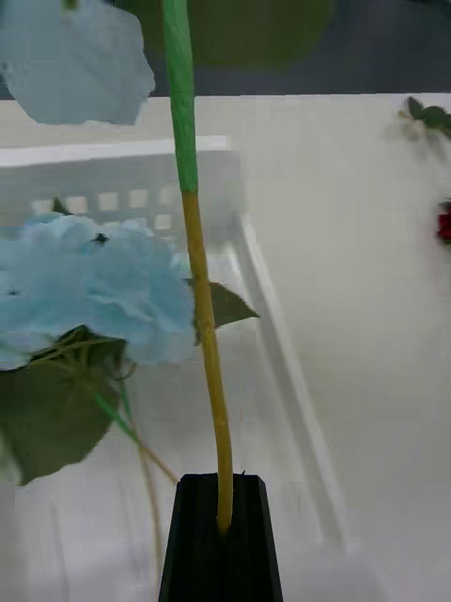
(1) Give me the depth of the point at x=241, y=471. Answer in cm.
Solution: 32.9 centimeters.
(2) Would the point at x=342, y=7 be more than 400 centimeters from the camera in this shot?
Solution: No.
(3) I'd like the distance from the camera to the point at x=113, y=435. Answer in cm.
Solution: 31.2 centimeters.
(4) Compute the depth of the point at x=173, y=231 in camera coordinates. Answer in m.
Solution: 0.359 meters.
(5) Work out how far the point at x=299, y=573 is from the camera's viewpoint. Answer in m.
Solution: 0.318 meters.
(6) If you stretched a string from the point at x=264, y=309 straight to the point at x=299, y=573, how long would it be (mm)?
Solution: 234 millimeters.
